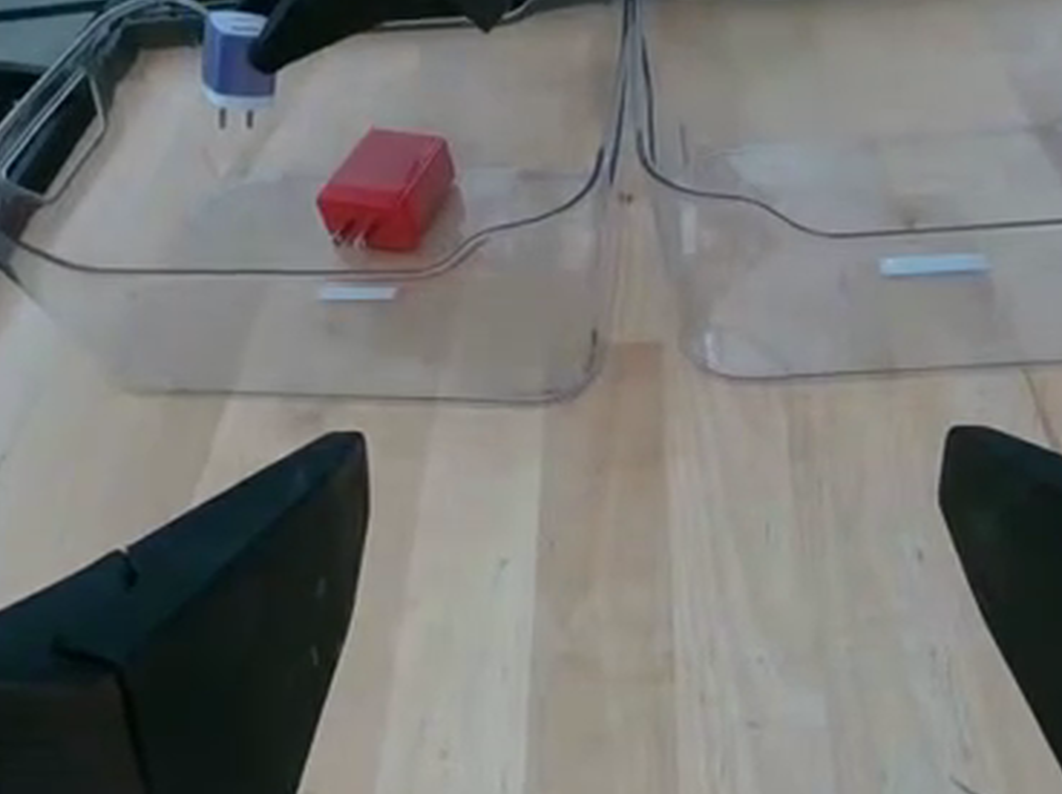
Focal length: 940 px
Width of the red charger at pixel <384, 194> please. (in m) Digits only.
0.064
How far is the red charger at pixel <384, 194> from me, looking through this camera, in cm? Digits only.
44.1
